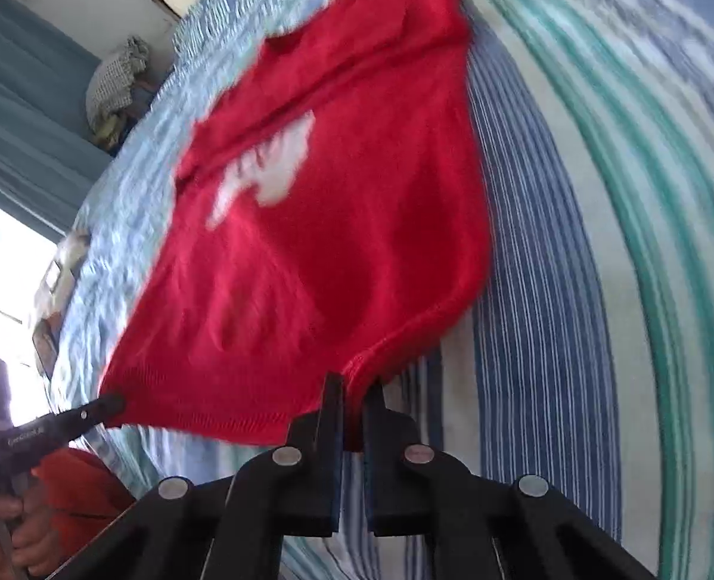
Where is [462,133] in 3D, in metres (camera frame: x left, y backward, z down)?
(-0.055, -0.172, -0.080)

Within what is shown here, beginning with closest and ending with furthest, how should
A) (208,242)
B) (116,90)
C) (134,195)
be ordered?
(208,242)
(134,195)
(116,90)

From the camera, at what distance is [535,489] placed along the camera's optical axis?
0.06m

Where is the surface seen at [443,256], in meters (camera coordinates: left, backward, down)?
(-0.037, -0.154, -0.015)

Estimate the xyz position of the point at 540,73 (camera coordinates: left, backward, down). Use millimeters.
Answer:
(-104, -162, -122)

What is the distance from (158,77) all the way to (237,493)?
8.894 feet

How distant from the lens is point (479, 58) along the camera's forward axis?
0.19 m

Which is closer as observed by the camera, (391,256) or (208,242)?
(391,256)

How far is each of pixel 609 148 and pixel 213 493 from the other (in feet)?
0.61

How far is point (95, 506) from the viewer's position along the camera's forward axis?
0.914 ft

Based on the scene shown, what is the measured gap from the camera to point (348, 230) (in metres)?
0.19

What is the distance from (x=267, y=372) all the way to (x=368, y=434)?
110 millimetres

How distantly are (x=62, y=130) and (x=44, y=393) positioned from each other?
1.73 m

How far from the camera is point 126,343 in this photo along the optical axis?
0.949 feet

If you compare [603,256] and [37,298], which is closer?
[603,256]

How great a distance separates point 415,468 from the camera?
7.3cm

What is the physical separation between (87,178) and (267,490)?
226.9cm

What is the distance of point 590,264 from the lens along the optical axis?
0.12m

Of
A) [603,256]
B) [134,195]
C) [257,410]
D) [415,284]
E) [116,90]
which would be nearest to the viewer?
[603,256]

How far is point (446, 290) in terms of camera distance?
0.15 metres

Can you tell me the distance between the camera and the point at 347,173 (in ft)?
0.67

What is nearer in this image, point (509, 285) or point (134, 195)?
point (509, 285)

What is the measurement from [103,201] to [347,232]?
107.3cm
